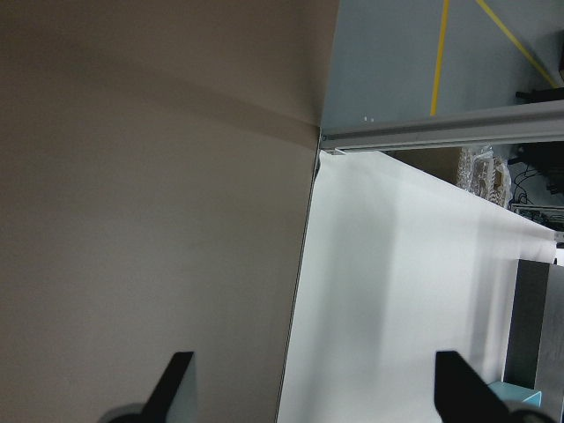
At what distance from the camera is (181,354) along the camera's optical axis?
131mm

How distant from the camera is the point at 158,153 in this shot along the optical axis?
439mm

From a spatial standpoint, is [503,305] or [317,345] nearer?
[317,345]

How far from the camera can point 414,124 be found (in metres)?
0.512

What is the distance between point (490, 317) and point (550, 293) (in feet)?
0.896

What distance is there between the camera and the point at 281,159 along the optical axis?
559mm

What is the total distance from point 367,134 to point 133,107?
0.308 meters

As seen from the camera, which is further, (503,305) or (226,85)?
(503,305)

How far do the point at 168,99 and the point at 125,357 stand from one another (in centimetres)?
27.8

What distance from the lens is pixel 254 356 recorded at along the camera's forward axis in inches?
21.22

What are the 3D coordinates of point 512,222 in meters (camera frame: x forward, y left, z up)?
(1.208, -0.680, -0.037)

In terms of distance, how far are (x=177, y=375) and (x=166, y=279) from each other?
0.346m

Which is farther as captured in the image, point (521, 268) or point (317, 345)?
point (521, 268)

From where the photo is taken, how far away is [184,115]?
1.505 ft

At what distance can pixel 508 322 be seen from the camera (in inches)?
46.92

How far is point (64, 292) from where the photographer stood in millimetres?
382

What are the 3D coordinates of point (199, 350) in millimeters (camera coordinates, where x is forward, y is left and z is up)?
(483, 99, -166)

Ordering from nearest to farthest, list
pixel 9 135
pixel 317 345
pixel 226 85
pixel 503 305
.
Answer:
pixel 9 135, pixel 226 85, pixel 317 345, pixel 503 305

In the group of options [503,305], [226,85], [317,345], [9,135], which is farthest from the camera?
[503,305]

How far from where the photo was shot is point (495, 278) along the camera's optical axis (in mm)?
1127

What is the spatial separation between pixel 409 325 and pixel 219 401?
0.471m

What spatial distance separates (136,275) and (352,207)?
39.7cm

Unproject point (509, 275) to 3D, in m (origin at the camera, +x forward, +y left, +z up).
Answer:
(1.196, -0.666, -0.192)
